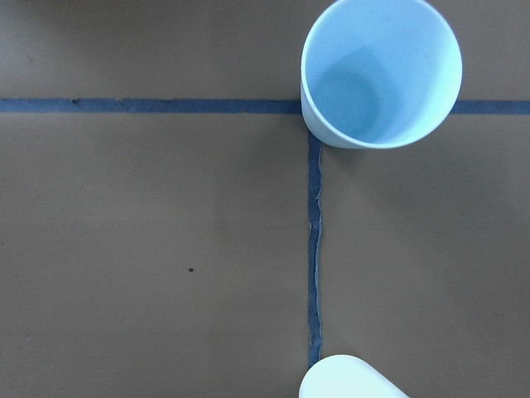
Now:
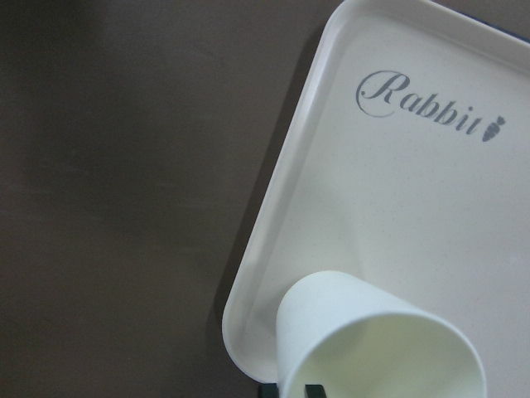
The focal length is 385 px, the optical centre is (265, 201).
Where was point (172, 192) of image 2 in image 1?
out of view
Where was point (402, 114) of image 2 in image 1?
out of view
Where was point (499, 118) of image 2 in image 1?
out of view
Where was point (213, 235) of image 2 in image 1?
out of view
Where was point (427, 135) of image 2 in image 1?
out of view
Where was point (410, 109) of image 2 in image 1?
out of view
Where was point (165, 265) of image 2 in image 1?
out of view
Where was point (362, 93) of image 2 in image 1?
out of view
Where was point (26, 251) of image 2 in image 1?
[505, 387]
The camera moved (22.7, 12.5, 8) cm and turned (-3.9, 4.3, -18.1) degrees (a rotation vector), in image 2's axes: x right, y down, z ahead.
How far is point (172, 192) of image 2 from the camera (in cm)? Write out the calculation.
In image 1: out of view, so can't triangulate
Estimated depth ≈ 20.7 cm
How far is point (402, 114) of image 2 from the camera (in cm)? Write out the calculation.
In image 1: out of view, so can't triangulate
Estimated depth ≈ 21.3 cm
